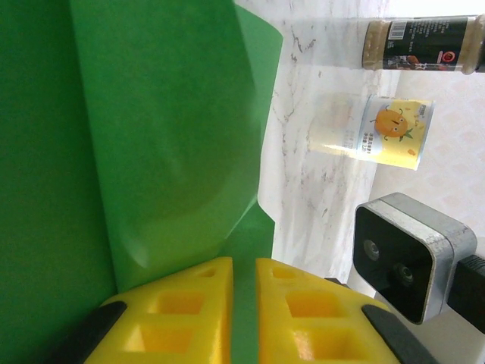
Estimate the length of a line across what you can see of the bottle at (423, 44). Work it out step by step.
True span: about 3.7 cm
Opposite edges: (423, 17), (423, 70)
Span in pixels = 70 - 17 = 53 px
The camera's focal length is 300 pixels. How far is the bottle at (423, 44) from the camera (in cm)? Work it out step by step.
Depth = focal length * true span / span in pixels = 300 * 3.7 / 53 = 20.9 cm
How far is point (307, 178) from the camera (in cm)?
18.1
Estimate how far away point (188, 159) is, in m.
0.076
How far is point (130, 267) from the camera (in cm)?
6.9
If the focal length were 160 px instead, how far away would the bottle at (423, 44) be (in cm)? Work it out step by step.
Depth = focal length * true span / span in pixels = 160 * 3.7 / 53 = 11.2 cm
